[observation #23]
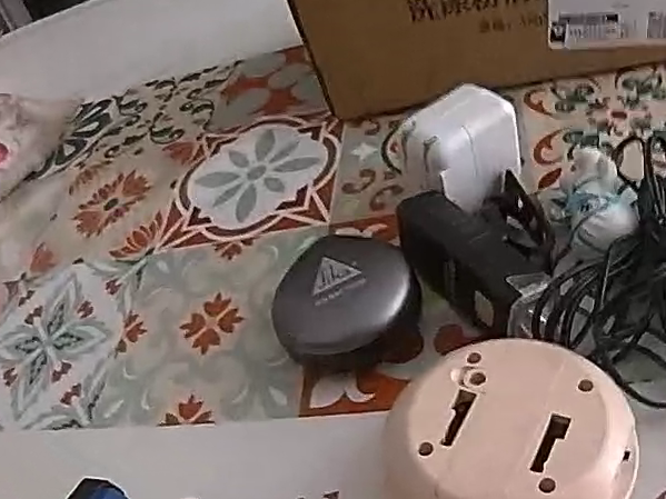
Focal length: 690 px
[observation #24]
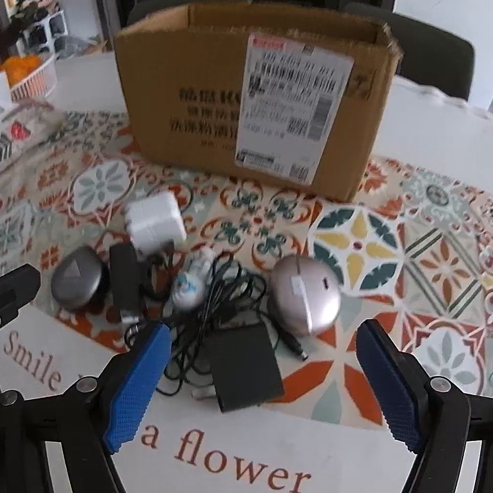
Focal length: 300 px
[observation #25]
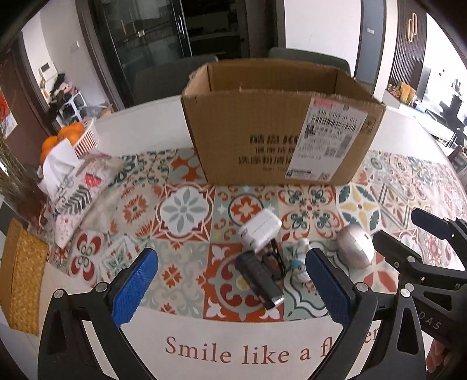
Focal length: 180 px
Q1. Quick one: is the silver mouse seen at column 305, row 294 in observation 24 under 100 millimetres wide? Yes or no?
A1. yes

